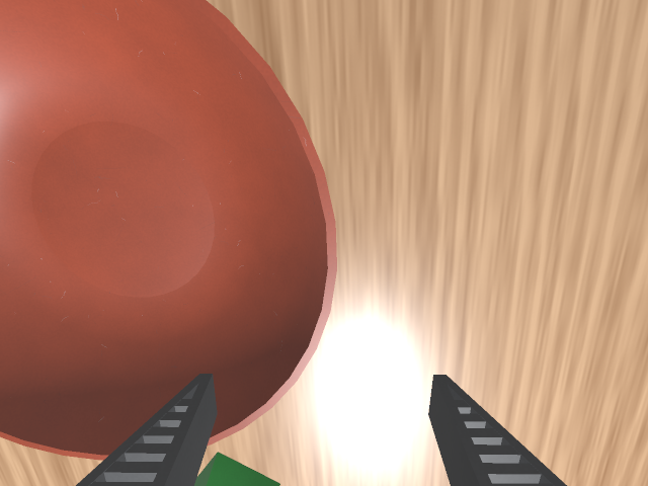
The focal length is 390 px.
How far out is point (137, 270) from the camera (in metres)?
0.173

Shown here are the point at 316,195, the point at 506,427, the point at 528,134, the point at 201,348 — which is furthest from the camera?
the point at 506,427

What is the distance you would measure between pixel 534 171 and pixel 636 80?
46 mm

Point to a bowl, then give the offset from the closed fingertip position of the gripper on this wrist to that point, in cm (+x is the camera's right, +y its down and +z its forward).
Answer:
[150, 222], offset (-7.3, -5.6, 4.3)

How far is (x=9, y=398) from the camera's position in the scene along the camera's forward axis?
0.160 meters

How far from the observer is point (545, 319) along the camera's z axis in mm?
179

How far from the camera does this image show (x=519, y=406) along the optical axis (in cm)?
19.8

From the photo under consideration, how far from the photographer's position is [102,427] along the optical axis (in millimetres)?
163

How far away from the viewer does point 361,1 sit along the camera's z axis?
137mm

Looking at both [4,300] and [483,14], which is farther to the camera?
[4,300]

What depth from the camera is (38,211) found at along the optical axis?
0.164m

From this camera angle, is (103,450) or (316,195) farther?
(103,450)

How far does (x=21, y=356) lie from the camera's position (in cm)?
16.7

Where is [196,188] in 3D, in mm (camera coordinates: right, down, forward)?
(-52, -22, 159)

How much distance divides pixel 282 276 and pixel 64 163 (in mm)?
100

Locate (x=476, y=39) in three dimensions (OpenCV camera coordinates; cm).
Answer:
(5.5, -7.3, 14.0)

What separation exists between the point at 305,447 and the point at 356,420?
1.33 inches
